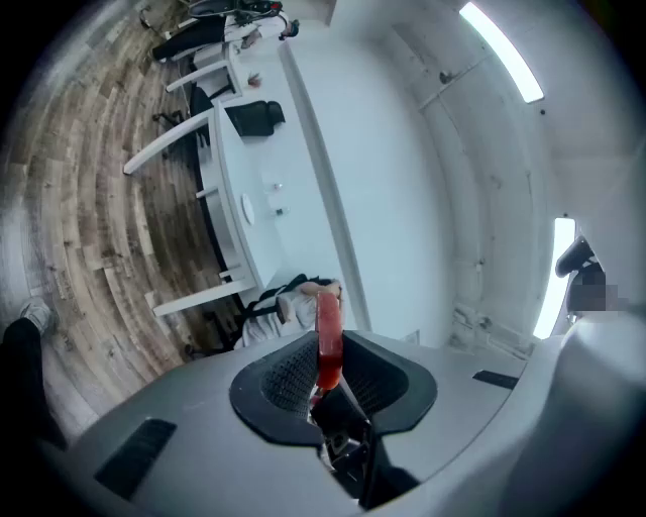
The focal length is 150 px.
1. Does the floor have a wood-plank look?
Yes, it does
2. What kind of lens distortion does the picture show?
Wide-angle fisheye distortion
3. i need the depth for the spot at <248, 210>
approximately 2.4 feet
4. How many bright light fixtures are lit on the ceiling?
Two
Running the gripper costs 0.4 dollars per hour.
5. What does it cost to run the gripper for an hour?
It costs 0.4 dollars per hour.
